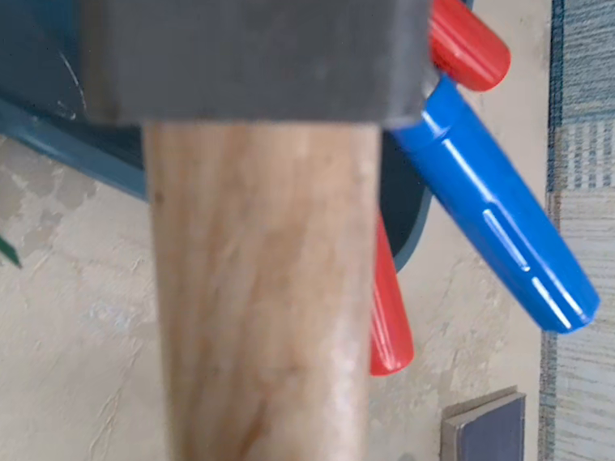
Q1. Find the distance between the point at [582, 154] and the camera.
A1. Depth: 60 cm.

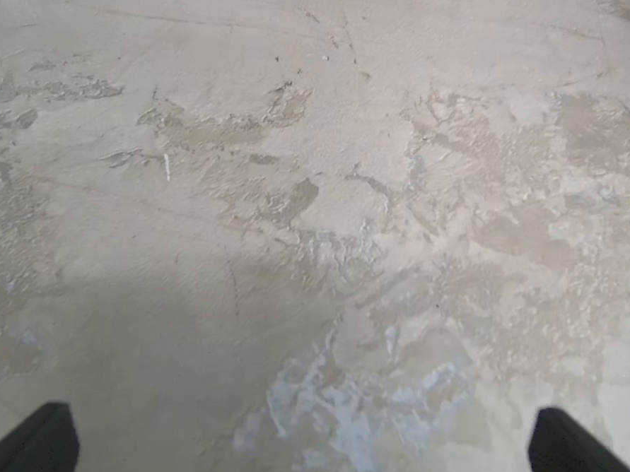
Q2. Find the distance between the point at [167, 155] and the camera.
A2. Depth: 19 cm.

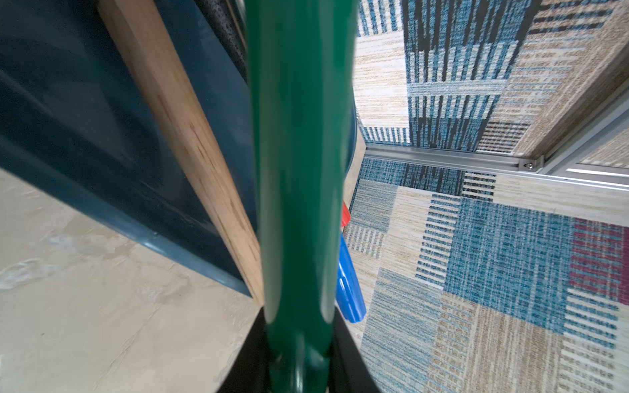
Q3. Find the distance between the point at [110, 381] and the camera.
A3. Depth: 17 cm.

